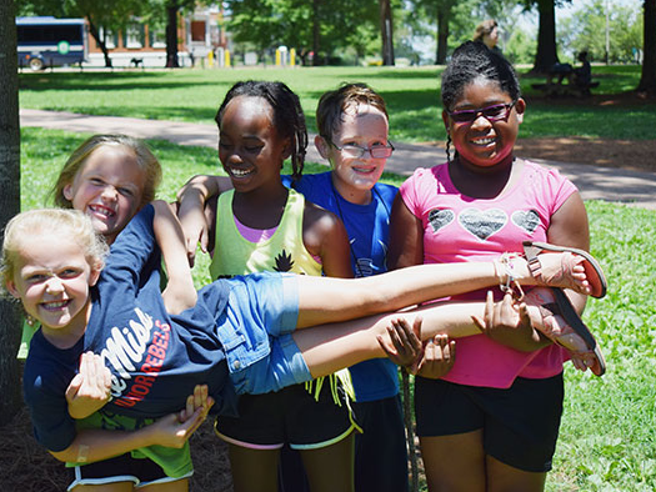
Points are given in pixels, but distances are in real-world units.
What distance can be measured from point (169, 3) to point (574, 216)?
147ft

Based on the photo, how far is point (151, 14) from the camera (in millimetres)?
56988

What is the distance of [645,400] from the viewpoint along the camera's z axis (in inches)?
165

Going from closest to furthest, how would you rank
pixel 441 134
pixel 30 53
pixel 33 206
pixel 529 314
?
pixel 529 314, pixel 33 206, pixel 441 134, pixel 30 53

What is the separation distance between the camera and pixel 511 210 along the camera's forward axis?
8.11 ft

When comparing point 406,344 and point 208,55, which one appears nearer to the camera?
point 406,344

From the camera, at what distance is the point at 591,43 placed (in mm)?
73508

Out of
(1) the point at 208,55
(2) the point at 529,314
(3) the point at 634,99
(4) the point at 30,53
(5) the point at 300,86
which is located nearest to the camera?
(2) the point at 529,314

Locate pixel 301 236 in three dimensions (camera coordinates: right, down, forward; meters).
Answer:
(-0.08, -0.03, 2.58)

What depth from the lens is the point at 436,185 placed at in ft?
8.48

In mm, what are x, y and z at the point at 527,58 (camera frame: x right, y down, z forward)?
(17651, -16605, 71060)

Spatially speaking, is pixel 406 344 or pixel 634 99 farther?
pixel 634 99

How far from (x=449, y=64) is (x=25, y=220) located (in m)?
1.43

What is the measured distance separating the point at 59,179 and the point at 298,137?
0.85 meters

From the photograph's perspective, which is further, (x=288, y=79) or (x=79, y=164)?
(x=288, y=79)

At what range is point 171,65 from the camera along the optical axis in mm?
48064

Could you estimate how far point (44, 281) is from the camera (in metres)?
2.20

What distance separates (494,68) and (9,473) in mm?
2571

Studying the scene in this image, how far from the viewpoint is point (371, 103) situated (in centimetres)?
284

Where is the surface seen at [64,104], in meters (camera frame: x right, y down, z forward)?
(-6.14, -3.30, 18.63)

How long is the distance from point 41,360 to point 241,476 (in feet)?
2.51

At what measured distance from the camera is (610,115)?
55.8 ft

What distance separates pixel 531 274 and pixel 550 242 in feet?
0.69
